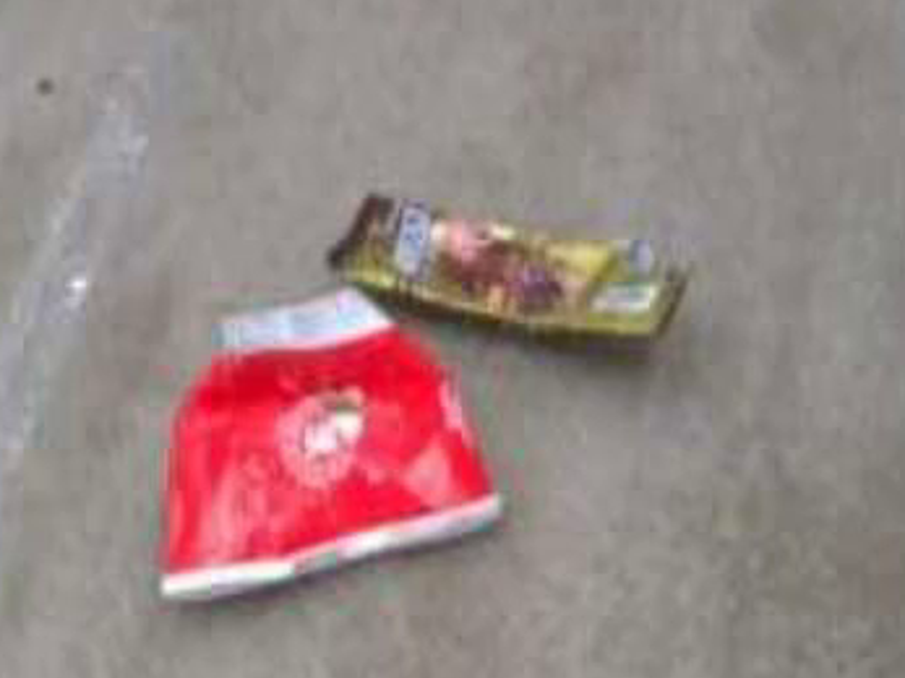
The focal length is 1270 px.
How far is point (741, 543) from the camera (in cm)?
60.1
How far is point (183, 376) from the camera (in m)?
0.73
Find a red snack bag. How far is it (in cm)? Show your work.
Pixel: (324, 442)
Edges: (167, 473), (458, 398)
Apparent span = √((458 - 167)² + (473 - 398)²) = 301 px
Physical span ≈ 14.8 cm
Distance = focal length × physical span / apparent span = 1270 × 14.8 / 301 = 62.4 cm
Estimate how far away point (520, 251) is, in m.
0.72
